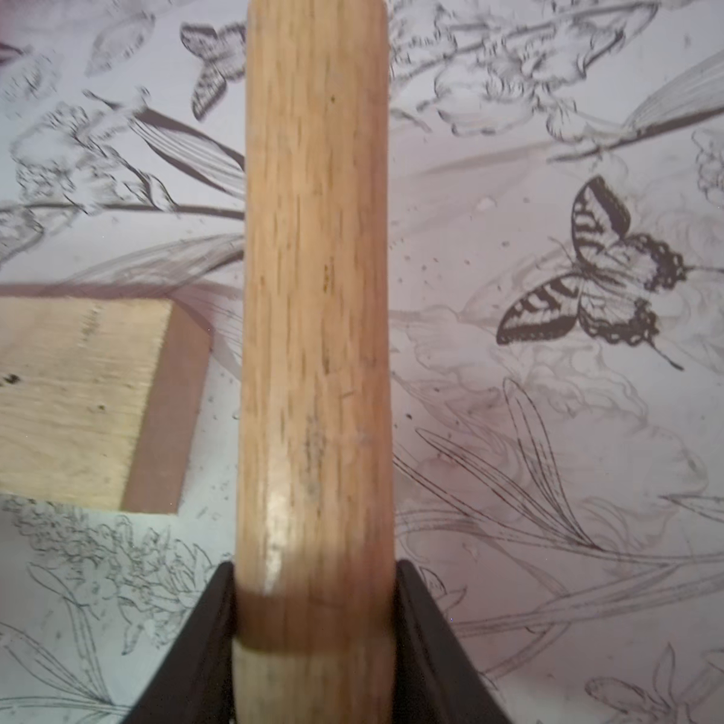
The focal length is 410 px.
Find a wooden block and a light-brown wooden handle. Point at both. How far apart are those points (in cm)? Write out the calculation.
Wooden block: at (72, 423), depth ≈ 16.0 cm
Light-brown wooden handle: at (314, 654), depth ≈ 7.3 cm
Offset across the image ≈ 9.8 cm
Depth offset = 16.0 - 7.3 = 8.7 cm
Total distance = sqrt(offset across the image^2 + depth offset^2) = sqrt(9.8^2 + 8.7^2) = 13.1 cm
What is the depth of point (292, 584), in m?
0.075
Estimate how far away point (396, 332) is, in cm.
18.7
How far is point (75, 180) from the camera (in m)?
0.269
